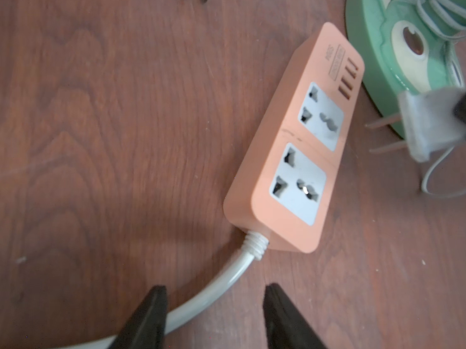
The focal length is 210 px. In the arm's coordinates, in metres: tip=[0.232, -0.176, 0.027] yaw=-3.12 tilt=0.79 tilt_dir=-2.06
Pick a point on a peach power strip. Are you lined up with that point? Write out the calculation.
Peach power strip: pixel (280, 193)
Going straight down, the gripper lands at: (201, 275)
Offset right in the picture ≈ 0.032 m
Offset up in the picture ≈ 0.040 m
Picture right, in the arm's axes = (cos(yaw), sin(yaw)) = (cos(-3.12), sin(-3.12)) = (-1.000, -0.022)
Picture up, in the arm's axes = (-sin(yaw), cos(yaw)) = (0.022, -1.000)
Move = offset right × picture right + offset up × picture up = 0.032 × (-1.000, -0.022) + 0.040 × (0.022, -1.000) = (-0.031, -0.041) m
New position = tip + move = (0.232, -0.176) + (-0.031, -0.041) = (0.201, -0.217) m
Distance to move = √((-0.031)² + (-0.041)²) = 0.051 m
Lined up (within 0.02 m)? 0.051 ≥ 0.02, so no
